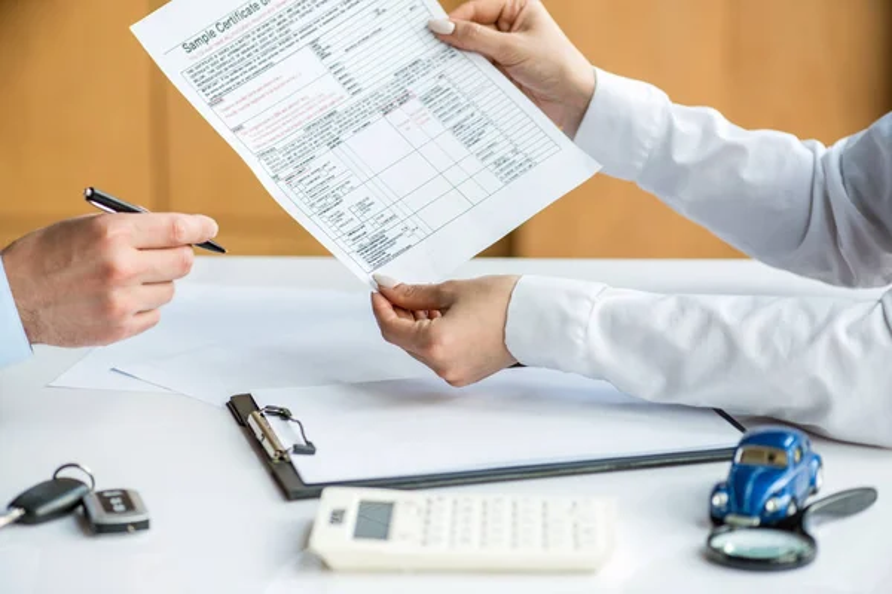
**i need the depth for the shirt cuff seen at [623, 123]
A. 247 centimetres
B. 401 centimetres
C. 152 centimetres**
C

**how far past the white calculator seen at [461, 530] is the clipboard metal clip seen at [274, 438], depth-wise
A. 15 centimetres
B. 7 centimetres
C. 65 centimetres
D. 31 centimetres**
A

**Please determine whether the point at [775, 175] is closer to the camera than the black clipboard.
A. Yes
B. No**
B

